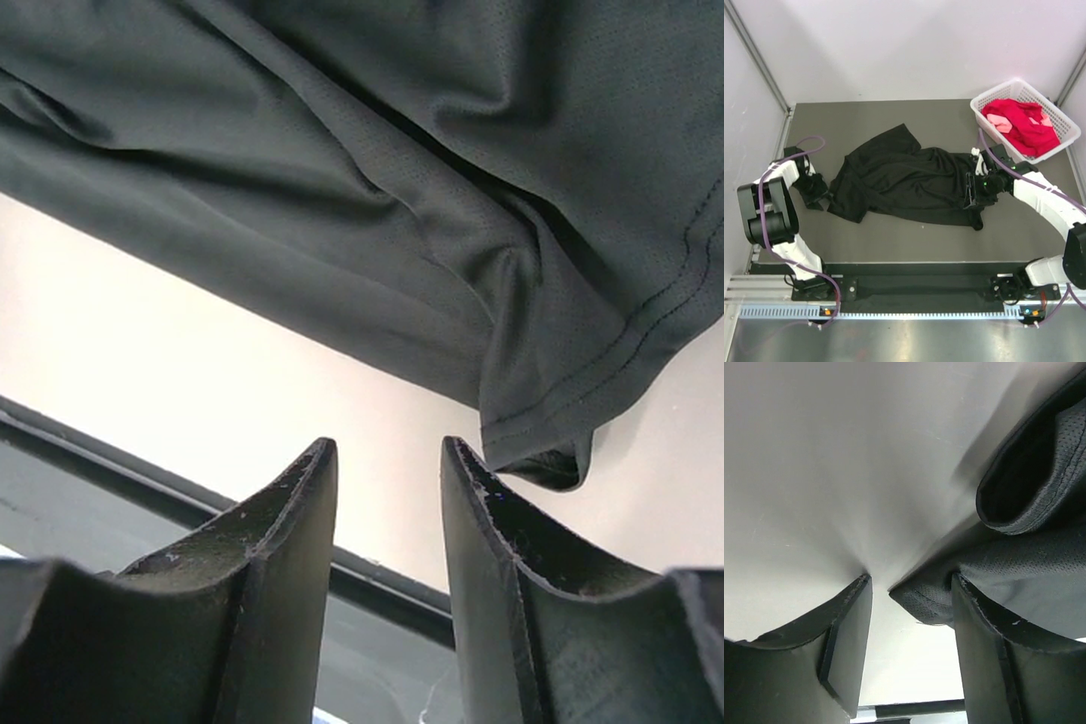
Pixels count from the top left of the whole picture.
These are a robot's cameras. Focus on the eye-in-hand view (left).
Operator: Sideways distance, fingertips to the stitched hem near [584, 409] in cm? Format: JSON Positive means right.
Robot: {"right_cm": 6}
